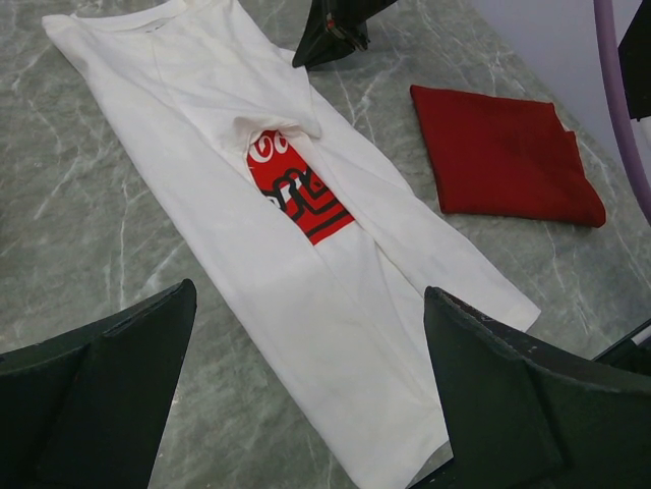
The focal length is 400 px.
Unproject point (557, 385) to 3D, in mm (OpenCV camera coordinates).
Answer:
(38, 23, 64)

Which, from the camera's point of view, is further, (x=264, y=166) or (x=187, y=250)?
(x=264, y=166)

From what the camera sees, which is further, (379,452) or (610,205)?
(610,205)

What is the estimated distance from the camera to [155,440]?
0.117 m

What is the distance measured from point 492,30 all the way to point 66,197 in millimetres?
776

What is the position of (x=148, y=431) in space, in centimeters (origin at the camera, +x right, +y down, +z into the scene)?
(-5.0, 5.2, 11.1)

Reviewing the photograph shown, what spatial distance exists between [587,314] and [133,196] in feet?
1.771

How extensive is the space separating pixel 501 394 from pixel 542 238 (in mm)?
504

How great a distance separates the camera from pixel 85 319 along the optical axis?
0.347 metres

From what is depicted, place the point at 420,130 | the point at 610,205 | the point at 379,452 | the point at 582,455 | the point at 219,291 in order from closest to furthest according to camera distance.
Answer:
the point at 582,455 < the point at 379,452 < the point at 219,291 < the point at 420,130 < the point at 610,205

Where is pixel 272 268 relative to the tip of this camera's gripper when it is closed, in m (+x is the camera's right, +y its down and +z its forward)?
(-0.047, 0.004, 0.259)

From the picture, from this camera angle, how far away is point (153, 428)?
11.4 centimetres

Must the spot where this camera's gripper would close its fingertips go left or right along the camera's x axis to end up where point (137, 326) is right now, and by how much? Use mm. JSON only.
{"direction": "left", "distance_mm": 43}

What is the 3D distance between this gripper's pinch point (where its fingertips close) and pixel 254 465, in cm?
24.4

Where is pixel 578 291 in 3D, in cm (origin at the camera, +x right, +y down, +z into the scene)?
(31.7, 5.6, 49.2)

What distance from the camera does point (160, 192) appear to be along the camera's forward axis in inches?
16.39

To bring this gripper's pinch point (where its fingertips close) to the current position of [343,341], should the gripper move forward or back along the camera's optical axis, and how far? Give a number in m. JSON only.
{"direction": "forward", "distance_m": 0.242}

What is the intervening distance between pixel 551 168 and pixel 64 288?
0.609 m

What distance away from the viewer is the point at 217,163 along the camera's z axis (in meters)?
0.441

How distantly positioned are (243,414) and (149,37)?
48.9cm

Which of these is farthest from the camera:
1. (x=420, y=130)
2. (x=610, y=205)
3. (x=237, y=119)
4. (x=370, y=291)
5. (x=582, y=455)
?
(x=610, y=205)

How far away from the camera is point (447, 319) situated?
0.122 meters

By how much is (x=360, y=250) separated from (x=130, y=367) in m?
0.358

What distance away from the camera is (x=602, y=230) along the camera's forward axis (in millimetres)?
556

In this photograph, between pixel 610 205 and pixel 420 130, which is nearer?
pixel 420 130

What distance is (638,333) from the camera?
18.95 inches

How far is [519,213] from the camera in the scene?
0.515m
